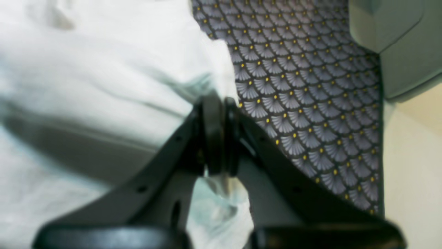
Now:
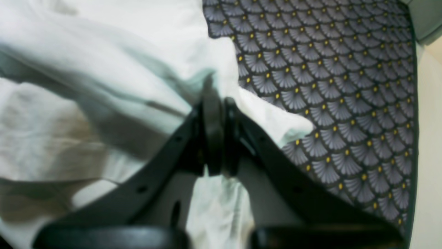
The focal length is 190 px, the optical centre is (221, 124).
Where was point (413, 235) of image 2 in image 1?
out of view
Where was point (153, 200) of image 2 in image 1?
on the gripper
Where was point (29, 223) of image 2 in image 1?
out of view
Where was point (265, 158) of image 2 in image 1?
on the gripper
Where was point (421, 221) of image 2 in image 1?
out of view
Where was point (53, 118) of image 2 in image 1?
out of view
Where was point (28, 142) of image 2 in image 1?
out of view
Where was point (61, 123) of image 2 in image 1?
out of view
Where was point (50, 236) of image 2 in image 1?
on the gripper
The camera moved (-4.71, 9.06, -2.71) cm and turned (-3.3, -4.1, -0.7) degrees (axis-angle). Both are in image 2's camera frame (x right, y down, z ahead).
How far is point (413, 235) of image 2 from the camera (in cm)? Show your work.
Same point in image 1: out of view, so can't triangulate
Depth by eye ≈ 19.8 cm
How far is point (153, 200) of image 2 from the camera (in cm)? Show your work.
Same point in image 1: it moves with the camera, so can't triangulate
Depth by eye ≈ 5.4 cm
